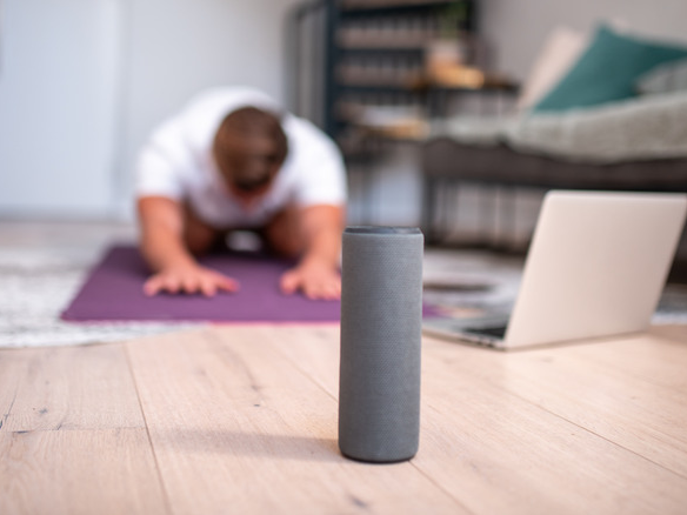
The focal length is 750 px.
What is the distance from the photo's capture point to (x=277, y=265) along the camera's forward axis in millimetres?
2215

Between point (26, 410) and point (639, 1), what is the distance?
3.14 m

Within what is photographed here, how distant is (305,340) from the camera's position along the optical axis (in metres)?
1.19

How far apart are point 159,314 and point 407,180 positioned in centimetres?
401

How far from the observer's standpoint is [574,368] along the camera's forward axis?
3.36 ft

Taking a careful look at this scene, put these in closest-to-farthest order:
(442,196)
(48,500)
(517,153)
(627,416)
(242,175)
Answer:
1. (48,500)
2. (627,416)
3. (242,175)
4. (517,153)
5. (442,196)

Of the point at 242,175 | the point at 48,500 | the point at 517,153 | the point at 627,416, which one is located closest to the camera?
the point at 48,500

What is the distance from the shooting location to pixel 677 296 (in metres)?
1.78

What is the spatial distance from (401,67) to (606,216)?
386cm

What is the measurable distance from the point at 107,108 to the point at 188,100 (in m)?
0.53

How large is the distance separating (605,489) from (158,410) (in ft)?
1.46

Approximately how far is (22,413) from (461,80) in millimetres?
2759

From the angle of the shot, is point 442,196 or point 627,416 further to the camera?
point 442,196

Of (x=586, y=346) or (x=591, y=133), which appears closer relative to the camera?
(x=586, y=346)

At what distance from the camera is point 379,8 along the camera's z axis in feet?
15.4

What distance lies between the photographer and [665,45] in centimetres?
255

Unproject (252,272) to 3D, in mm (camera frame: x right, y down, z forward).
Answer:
(-246, 40, 2017)

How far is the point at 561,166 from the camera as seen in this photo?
208 cm

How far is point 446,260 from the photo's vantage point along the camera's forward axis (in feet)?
8.51

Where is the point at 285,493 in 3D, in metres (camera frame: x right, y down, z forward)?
(-0.04, 0.18, 0.57)

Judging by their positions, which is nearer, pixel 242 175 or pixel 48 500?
pixel 48 500

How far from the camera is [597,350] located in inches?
45.6

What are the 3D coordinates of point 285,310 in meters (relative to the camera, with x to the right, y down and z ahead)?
(-0.11, 0.10, 1.41)
